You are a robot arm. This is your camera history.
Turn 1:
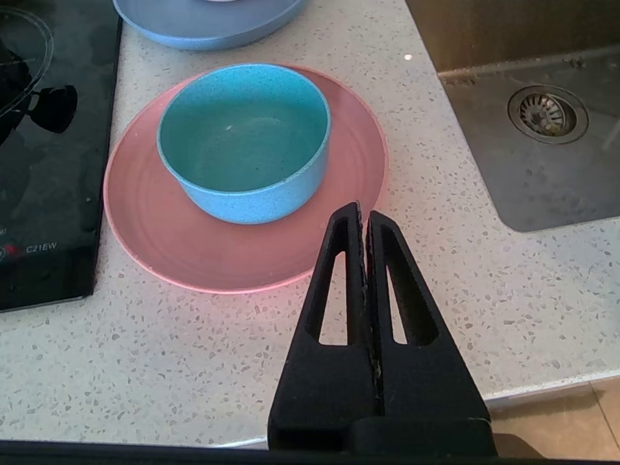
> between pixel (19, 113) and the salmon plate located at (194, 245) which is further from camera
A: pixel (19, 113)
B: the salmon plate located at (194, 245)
A
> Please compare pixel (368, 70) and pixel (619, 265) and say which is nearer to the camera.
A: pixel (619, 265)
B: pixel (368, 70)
A
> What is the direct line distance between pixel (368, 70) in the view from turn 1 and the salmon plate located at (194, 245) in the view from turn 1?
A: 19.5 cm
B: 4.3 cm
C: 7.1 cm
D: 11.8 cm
A
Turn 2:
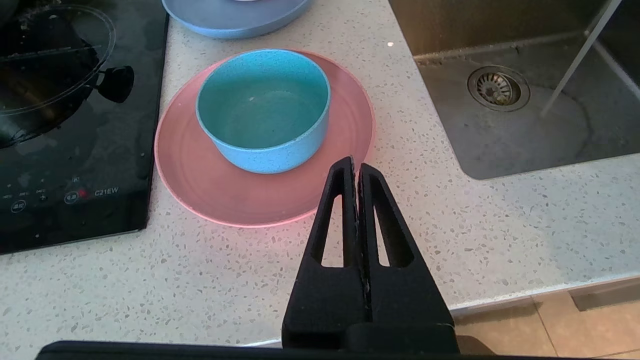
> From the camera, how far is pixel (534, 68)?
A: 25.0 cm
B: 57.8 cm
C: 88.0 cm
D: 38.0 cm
B
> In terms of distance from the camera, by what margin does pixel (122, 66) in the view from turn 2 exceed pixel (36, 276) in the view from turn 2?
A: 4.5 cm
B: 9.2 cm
B
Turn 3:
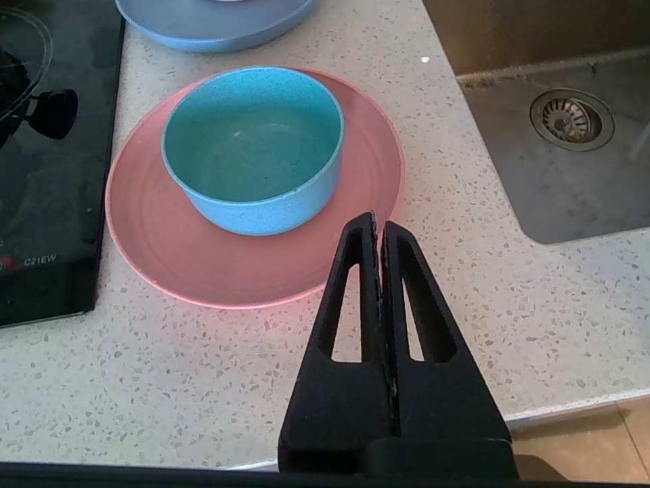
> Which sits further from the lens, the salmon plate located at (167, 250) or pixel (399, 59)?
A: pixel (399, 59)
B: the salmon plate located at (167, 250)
A
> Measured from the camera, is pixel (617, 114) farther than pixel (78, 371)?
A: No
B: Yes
B
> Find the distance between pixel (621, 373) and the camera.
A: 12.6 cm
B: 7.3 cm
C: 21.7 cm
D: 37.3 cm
C
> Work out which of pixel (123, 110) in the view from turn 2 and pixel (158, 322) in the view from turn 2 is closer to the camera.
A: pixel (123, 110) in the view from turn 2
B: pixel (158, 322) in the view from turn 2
B
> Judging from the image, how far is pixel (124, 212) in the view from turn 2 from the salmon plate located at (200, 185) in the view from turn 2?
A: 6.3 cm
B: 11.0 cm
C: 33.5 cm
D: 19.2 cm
A
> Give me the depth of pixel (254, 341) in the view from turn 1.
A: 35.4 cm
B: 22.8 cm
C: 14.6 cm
B
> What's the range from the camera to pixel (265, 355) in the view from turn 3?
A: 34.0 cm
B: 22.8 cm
B
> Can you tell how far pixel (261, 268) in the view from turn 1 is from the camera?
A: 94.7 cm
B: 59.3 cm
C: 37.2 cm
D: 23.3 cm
D
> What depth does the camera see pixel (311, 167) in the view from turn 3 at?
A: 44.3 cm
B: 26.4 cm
B
